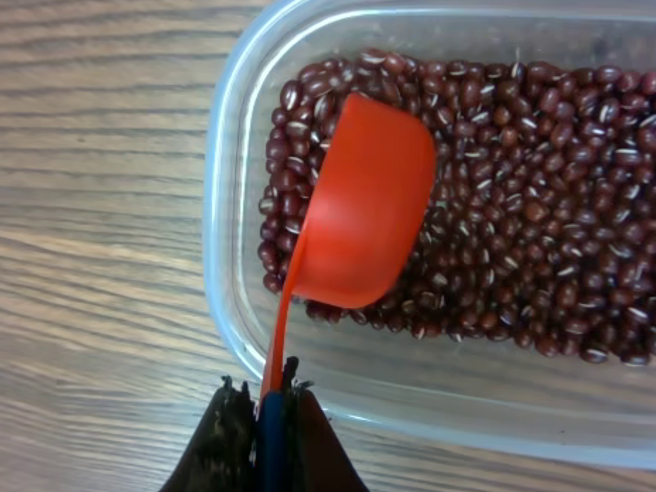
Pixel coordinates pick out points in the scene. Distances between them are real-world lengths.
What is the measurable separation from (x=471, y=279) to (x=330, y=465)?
11.4 centimetres

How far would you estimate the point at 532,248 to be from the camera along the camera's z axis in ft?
0.536

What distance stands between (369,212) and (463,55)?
0.079m

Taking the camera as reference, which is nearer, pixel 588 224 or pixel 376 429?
pixel 588 224

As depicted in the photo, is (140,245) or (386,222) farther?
(140,245)

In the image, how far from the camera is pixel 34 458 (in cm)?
22.5

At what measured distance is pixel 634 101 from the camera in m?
0.144

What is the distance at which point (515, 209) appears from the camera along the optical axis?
0.537ft

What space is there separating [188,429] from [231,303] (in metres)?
0.072

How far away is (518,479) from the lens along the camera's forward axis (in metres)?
0.210

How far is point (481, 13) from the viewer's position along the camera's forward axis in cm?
17.1

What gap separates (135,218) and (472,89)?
0.143m

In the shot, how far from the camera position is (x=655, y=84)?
0.140 meters

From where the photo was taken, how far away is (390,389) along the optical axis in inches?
8.05

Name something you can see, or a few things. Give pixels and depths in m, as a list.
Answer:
- orange scoop (368, 205): 0.137 m
- tub (236, 177): 0.183 m

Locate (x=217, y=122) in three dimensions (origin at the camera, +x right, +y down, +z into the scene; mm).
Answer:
(-44, -49, 178)

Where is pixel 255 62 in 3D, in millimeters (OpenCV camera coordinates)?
(-28, -70, 174)

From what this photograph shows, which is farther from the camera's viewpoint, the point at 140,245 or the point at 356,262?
the point at 140,245
